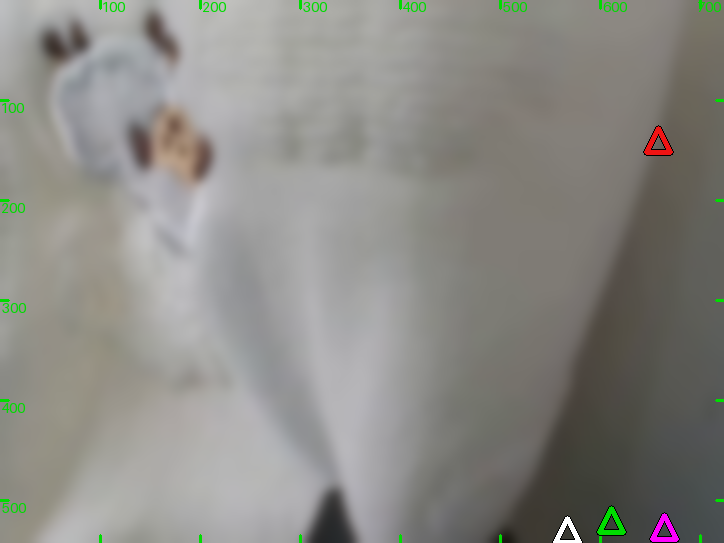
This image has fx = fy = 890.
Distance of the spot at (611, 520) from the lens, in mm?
I'd estimate 109 millimetres.

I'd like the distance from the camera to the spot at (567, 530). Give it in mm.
About 114 millimetres from the camera.

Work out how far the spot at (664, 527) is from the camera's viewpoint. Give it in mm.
103 millimetres from the camera.

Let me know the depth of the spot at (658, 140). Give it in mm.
98 millimetres or so.

